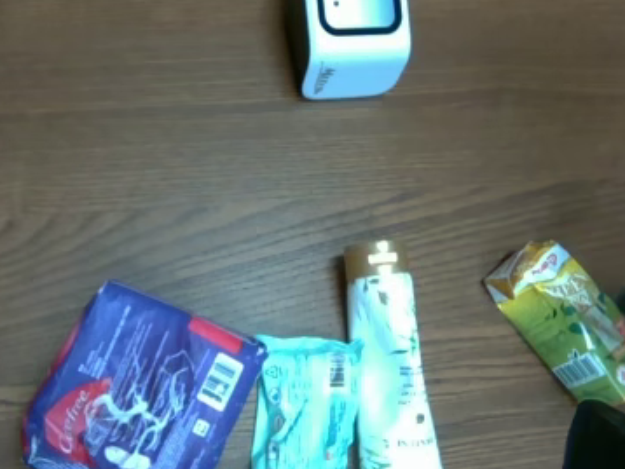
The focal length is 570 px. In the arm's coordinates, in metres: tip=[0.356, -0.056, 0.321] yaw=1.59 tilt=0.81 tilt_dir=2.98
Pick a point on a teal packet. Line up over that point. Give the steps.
Teal packet: at (313, 367)
Spot straight below the gripper: (171, 429)
Offset right in the image: about 0.100 m
Offset up in the image: about 0.043 m
Image right, in the arm's axes = (cos(yaw), sin(yaw)) = (cos(1.59), sin(1.59)) = (-0.019, 1.000)
Image up, in the arm's axes = (-sin(yaw), cos(yaw)) = (-1.000, -0.019)
Move = offset right * image right + offset up * image up = 0.100 * (-0.019, 1.000) + 0.043 * (-1.000, -0.019) = (-0.045, 0.099) m
Target = tip + move = (0.356, -0.056) + (-0.045, 0.099) = (0.311, 0.043) m
Length of the move = sqrt((-0.045)^2 + 0.099^2) = 0.109 m
Lined up before the move (within 0.02 m)? 0.109 >= 0.02, so no
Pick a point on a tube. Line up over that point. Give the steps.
Tube: at (398, 447)
Spot straight below the gripper: (171, 429)
Offset right in the image: about 0.158 m
Offset up in the image: about -0.010 m
Image right, in the arm's axes = (cos(yaw), sin(yaw)) = (cos(1.59), sin(1.59)) = (-0.019, 1.000)
Image up, in the arm's axes = (-sin(yaw), cos(yaw)) = (-1.000, -0.019)
Move = offset right * image right + offset up * image up = 0.158 * (-0.019, 1.000) + (-0.010) * (-1.000, -0.019) = (0.007, 0.158) m
Target = tip + move = (0.356, -0.056) + (0.007, 0.158) = (0.363, 0.102) m
Length of the move = sqrt(0.007^2 + 0.158^2) = 0.158 m
Lined up before the move (within 0.02 m)? 0.158 >= 0.02, so no
